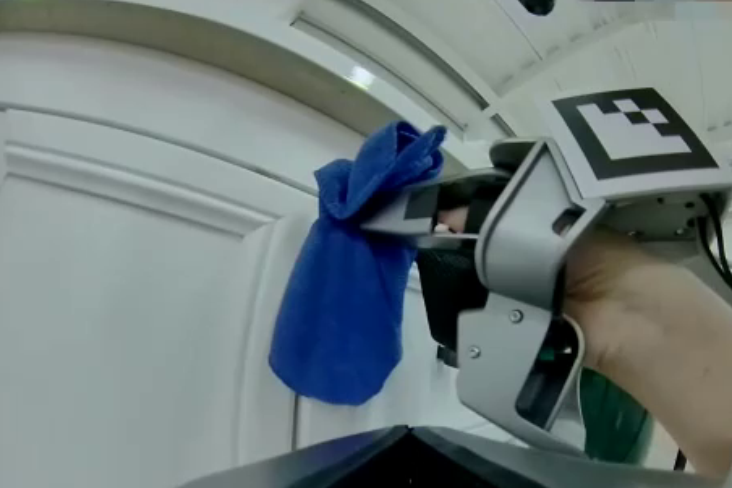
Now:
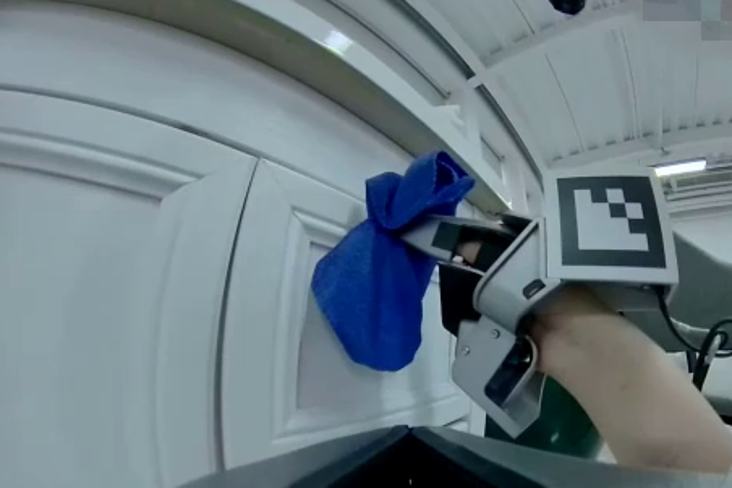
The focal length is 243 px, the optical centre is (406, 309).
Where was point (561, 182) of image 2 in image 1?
moved
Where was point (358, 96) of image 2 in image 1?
hidden
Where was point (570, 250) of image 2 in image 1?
moved
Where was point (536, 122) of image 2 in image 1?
hidden
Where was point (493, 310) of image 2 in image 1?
moved
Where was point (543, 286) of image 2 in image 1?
moved
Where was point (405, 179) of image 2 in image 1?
moved
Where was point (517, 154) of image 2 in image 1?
hidden
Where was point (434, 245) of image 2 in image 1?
moved
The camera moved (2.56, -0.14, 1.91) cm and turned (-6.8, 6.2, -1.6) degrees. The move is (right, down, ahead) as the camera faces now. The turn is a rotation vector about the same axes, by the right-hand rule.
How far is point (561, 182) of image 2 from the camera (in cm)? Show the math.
In image 1: it moved, so can't triangulate
Depth ~ 10.7 cm
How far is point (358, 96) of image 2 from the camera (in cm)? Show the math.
In image 1: hidden, so can't triangulate
Depth ~ 18.2 cm
